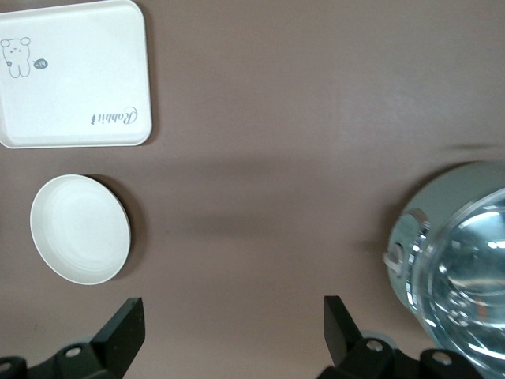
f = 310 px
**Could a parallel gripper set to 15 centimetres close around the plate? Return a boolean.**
false

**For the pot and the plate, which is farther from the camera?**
The plate.

